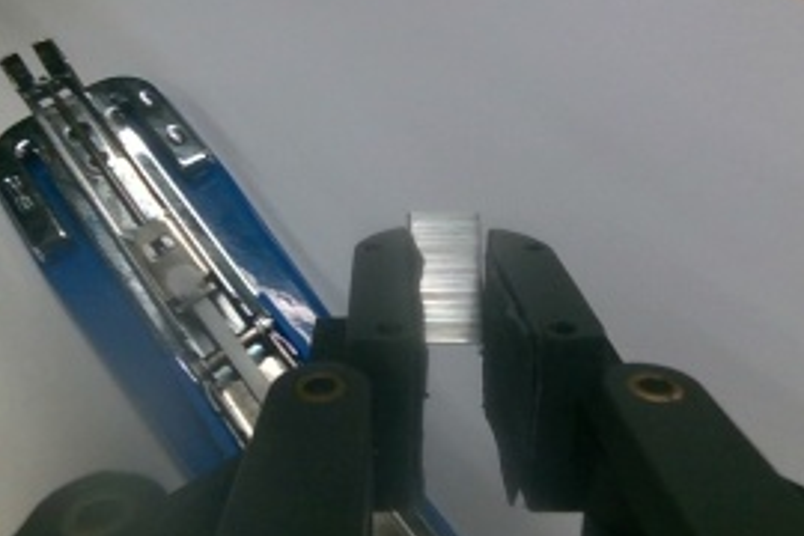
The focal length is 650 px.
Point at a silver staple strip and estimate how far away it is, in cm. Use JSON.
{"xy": [448, 272], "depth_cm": 9.2}
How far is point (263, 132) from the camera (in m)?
0.206
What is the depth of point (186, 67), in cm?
22.0
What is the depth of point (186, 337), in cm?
14.3
